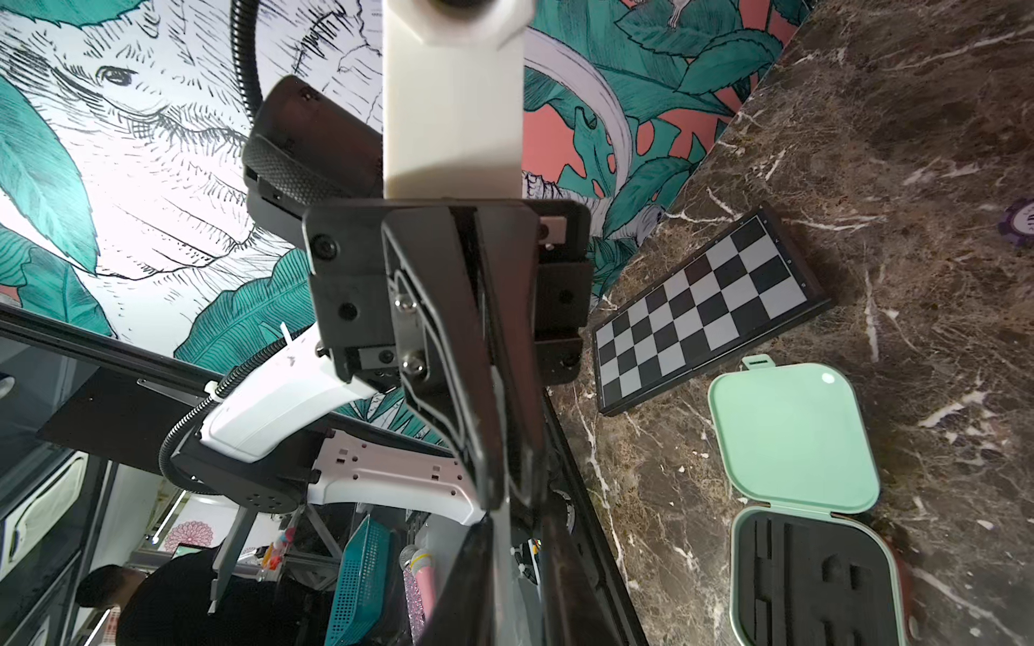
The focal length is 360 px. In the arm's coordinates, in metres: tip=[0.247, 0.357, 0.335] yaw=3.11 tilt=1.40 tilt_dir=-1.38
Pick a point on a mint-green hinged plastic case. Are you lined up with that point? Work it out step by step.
Mint-green hinged plastic case: pixel (816, 580)
Spot straight below the gripper: below the image
Error right in the image ≈ -0.027 m
Error up in the image ≈ 0.049 m
Image right, in the arm's axes = (cos(yaw), sin(yaw)) = (cos(3.11), sin(3.11)) = (-1.000, 0.032)
Image up, in the arm's axes = (-sin(yaw), cos(yaw)) = (-0.032, -1.000)
Move = error right × image right + error up × image up = -0.027 × (-1.000, 0.032) + 0.049 × (-0.032, -1.000) = (0.025, -0.050) m
Goal = tip + move = (0.247, 0.357) + (0.025, -0.050) = (0.272, 0.307) m
Distance to move = √(0.025² + (-0.050)²) = 0.056 m
Lined up (within 0.02 m)? 0.056 ≥ 0.02, so no
